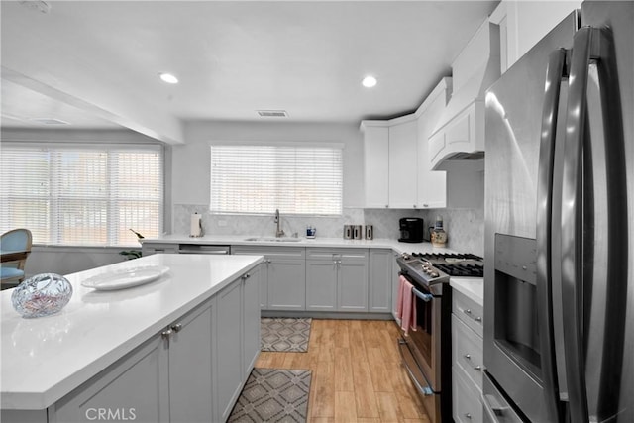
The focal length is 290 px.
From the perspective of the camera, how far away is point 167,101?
3.49 metres

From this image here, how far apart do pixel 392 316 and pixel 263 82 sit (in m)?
3.05

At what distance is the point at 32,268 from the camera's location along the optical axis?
4551 millimetres

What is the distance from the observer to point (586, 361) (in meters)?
0.59

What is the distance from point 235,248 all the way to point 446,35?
3043 millimetres

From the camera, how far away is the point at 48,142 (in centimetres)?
455

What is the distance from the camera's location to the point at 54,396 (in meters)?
0.67

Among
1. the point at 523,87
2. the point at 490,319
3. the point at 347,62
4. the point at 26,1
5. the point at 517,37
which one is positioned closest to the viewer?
the point at 523,87

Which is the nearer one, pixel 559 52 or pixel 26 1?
pixel 559 52

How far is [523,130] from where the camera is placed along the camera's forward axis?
31.8 inches

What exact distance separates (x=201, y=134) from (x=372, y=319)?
3.57 meters

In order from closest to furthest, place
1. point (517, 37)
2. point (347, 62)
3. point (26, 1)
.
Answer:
point (517, 37) < point (26, 1) < point (347, 62)

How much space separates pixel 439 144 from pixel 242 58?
1750mm

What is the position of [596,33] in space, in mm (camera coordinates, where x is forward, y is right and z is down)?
(569, 548, -349)

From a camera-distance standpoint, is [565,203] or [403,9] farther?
[403,9]

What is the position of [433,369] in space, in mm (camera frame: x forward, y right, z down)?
(1797, 719, 974)

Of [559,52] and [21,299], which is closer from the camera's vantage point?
[559,52]

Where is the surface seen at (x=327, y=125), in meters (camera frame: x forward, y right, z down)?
(4.28, 0.15, -1.27)

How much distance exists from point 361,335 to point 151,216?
355cm

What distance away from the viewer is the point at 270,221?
4.33 metres

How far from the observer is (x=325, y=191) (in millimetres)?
4312

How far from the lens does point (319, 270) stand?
11.8 ft

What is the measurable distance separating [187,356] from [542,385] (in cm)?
128
